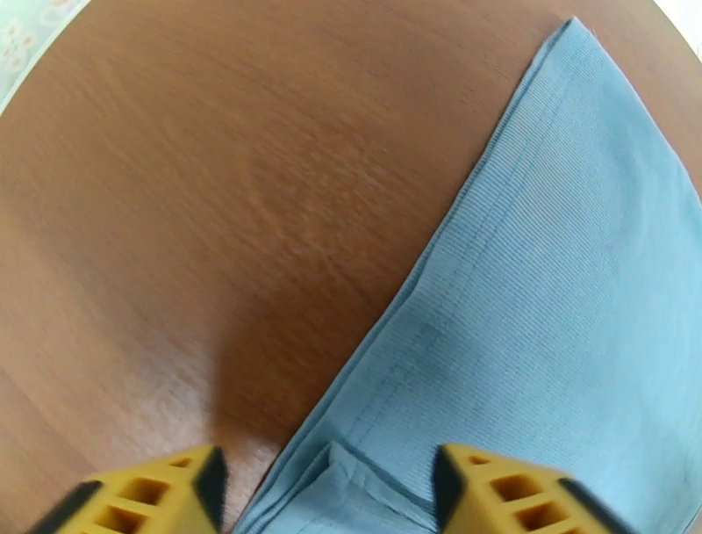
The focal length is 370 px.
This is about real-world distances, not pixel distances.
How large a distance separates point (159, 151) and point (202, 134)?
0.017 meters

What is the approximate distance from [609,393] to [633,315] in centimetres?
3.8

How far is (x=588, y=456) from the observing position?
123 millimetres

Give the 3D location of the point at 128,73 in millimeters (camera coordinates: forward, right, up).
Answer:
(114, -84, 83)

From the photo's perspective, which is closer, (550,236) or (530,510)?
(530,510)

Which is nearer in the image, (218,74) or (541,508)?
(541,508)

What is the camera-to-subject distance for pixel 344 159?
0.390ft

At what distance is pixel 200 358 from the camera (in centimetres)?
11.4

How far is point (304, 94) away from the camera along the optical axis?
0.389ft

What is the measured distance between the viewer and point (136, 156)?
114 millimetres

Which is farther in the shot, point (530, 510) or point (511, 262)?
point (511, 262)

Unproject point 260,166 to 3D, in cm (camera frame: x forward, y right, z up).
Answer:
(11.7, -2.5, 3.6)

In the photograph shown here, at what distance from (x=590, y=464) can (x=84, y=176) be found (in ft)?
0.829

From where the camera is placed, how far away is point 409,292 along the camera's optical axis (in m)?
0.119

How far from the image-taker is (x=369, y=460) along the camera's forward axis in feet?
0.382

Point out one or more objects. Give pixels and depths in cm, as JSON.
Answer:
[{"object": "blue-grey cloth", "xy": [562, 291], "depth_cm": 12.4}]

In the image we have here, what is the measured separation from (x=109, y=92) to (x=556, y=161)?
186mm

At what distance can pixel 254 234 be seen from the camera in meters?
0.116
